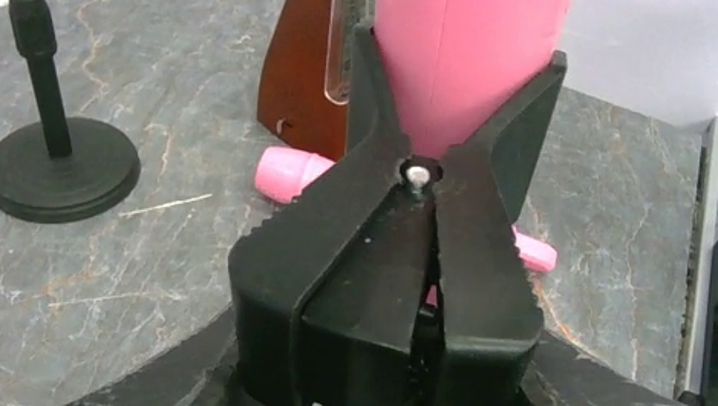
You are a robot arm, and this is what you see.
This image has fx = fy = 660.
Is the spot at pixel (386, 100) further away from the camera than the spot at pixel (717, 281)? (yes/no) No.
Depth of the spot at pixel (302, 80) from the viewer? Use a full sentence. In this image, the depth of the spot at pixel (302, 80) is roughly 53.7 centimetres.
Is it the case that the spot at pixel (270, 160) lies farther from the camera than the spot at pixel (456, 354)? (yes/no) Yes.
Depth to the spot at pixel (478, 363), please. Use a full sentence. The camera is separated from the spot at pixel (478, 363) by 8.1 centimetres.
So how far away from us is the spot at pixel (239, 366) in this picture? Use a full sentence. Judging by eye, the spot at pixel (239, 366) is 9.5 centimetres from the camera.
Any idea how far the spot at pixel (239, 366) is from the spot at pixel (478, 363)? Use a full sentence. Taking depth into account, the spot at pixel (239, 366) and the spot at pixel (478, 363) are 3.5 centimetres apart.
